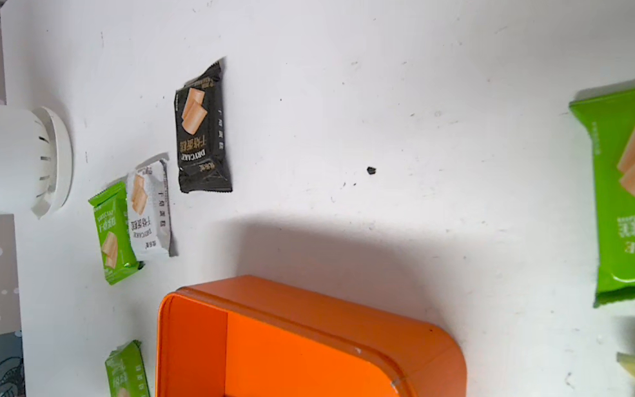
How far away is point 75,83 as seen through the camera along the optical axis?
49.5cm

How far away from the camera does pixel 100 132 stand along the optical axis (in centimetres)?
45.7

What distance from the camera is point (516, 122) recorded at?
0.650 ft

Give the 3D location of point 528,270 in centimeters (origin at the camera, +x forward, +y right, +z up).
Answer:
(19.3, 9.8, -3.1)

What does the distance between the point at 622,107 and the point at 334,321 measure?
15.1 centimetres

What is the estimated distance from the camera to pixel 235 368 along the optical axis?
319 mm

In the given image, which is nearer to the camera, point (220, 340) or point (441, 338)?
point (441, 338)

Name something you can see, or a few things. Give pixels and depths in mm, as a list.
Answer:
- smooth round-cornered orange box [441,385]: 189 mm

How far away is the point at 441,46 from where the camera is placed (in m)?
0.222

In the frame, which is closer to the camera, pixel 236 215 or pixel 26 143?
pixel 236 215

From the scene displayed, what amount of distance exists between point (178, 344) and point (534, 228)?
22.6 centimetres

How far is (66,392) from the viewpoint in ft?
1.683

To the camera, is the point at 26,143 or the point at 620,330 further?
the point at 26,143

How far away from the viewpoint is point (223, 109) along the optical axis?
1.088 ft

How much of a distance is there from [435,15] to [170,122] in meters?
0.242

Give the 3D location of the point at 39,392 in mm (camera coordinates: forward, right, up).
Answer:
(563, -349, -230)

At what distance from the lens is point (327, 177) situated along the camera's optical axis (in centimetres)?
26.9

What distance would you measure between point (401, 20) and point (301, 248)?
0.460 ft
